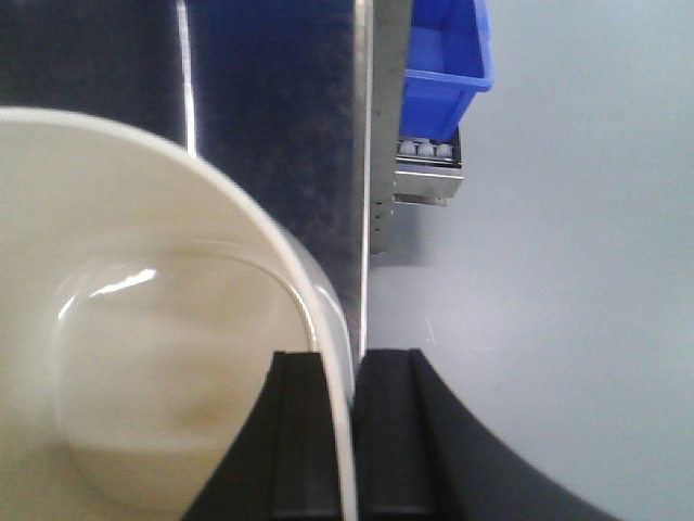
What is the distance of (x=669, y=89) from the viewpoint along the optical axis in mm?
1514

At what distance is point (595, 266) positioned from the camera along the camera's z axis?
1.228 metres

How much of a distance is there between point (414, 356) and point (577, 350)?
1145 millimetres

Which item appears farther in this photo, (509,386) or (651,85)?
(651,85)

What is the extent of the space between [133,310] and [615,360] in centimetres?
115.6

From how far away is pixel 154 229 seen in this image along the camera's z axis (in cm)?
16.6

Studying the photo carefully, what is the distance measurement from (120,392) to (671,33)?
1936 mm

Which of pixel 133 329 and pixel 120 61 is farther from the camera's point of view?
pixel 120 61

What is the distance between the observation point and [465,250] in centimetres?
124.6

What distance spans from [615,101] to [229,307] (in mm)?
1568

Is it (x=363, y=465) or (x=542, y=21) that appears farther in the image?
(x=542, y=21)

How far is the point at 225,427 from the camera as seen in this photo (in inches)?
6.69

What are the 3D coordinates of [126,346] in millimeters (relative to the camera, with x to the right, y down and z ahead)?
(-73, 34, 180)

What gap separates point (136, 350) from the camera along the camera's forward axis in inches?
7.07

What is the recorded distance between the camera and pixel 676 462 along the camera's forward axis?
1.037 meters

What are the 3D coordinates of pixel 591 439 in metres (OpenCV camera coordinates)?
(0.479, 0.382, 1.054)

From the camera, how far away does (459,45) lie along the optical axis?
114.0 cm

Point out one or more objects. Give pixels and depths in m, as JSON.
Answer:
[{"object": "white bin", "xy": [141, 326], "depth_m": 0.181}, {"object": "shiny flat steel tabletop", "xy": [271, 119], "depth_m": 0.342}]
